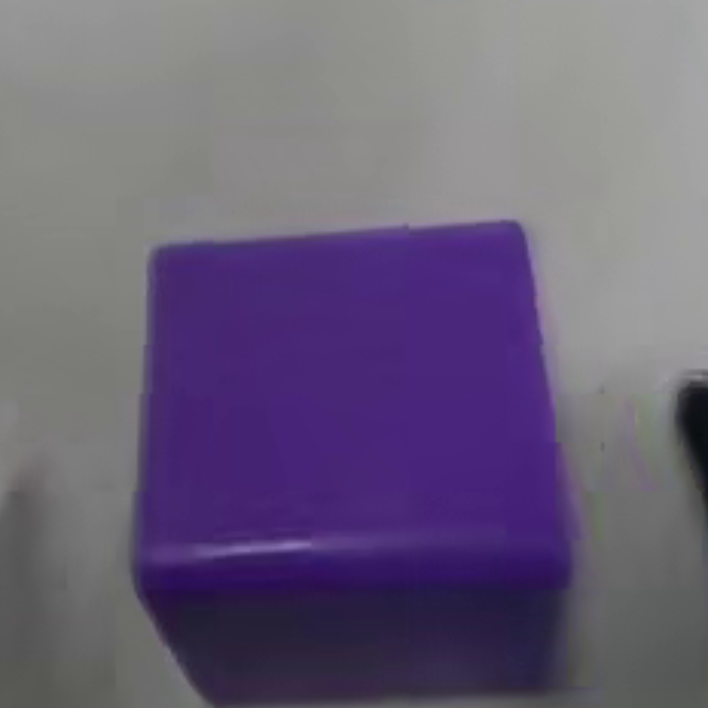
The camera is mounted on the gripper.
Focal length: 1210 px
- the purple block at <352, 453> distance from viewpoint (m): 0.083
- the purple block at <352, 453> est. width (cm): 2.9
